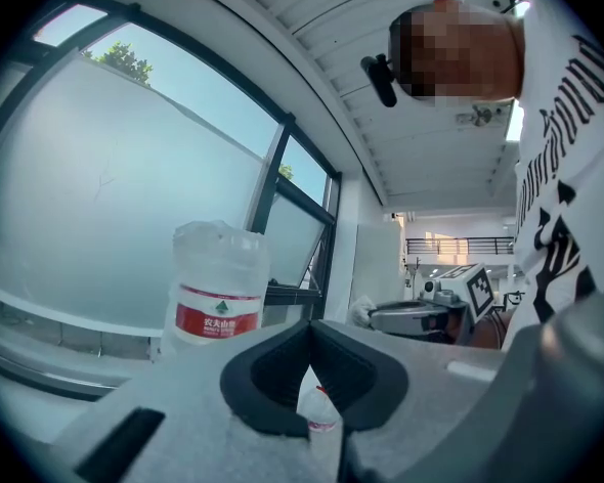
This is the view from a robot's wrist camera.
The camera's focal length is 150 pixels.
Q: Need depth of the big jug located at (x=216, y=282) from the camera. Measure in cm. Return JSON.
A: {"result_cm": 30.4}
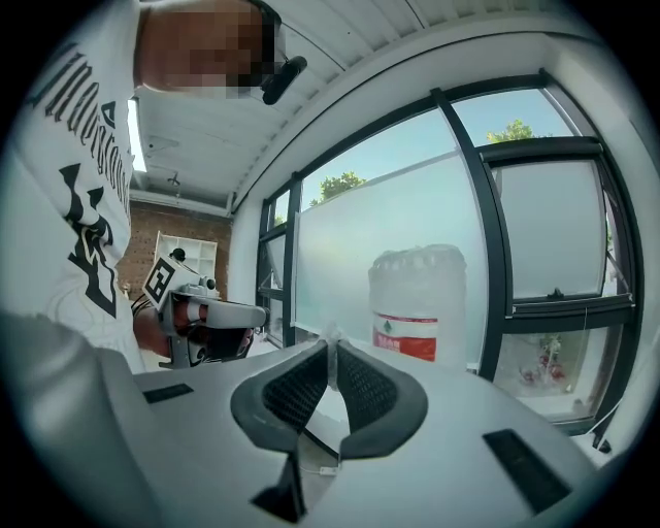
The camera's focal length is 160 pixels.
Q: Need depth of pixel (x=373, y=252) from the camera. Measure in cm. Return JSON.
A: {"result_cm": 106.4}
